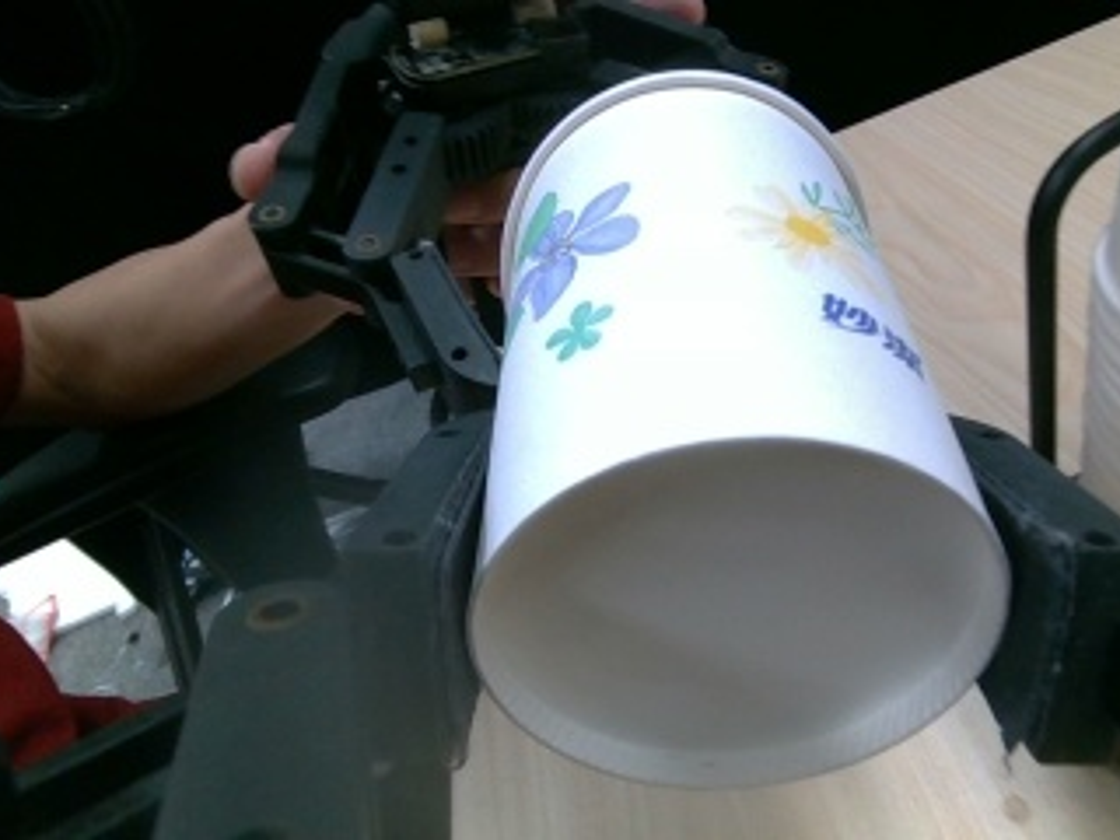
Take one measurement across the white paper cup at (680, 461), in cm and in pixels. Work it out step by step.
True size ≈ 8.7 cm
Endpoints: (550, 136), (807, 776)
Size in the image = √((807 - 550)² + (776 - 136)²) = 690 px
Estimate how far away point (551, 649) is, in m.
0.068
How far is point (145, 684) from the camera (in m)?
1.228
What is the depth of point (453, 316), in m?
0.138
